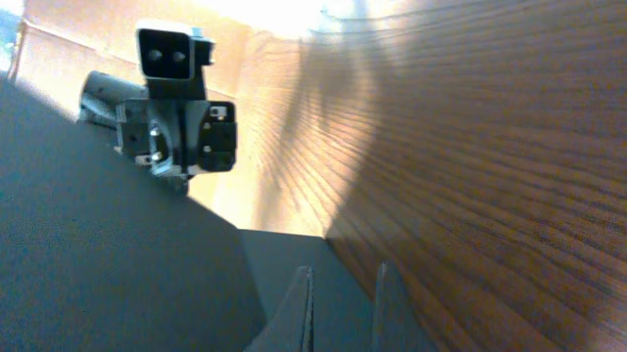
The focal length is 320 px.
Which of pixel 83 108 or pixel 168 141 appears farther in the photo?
pixel 83 108

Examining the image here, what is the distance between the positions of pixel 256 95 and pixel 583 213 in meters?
0.631

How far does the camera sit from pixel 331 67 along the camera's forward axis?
13.80 inches

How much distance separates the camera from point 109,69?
2.784 feet

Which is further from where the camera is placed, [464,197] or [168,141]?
[168,141]

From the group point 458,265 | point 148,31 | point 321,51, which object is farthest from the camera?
point 321,51

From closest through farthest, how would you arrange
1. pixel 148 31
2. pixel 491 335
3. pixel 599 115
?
pixel 599 115 < pixel 491 335 < pixel 148 31

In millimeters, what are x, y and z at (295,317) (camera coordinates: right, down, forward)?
(-3, 31, 69)

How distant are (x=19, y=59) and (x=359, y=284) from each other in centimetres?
101.6

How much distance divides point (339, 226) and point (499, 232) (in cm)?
14.7

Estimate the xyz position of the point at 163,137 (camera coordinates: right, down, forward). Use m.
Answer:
(-0.123, -0.031, 0.265)

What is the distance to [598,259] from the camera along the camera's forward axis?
0.366 feet

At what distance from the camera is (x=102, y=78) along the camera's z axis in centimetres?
32.7

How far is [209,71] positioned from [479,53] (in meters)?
0.882

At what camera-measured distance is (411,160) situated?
20.8 cm

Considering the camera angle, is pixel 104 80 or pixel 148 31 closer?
pixel 148 31

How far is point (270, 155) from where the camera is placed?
50.8 cm

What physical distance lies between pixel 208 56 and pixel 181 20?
0.733 metres

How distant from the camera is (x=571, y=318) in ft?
0.380

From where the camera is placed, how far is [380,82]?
0.258m

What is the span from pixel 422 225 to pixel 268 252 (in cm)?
11.8

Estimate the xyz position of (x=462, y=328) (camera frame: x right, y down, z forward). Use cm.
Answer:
(7.5, 7.5, 15.5)

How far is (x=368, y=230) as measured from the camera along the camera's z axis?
0.780 ft
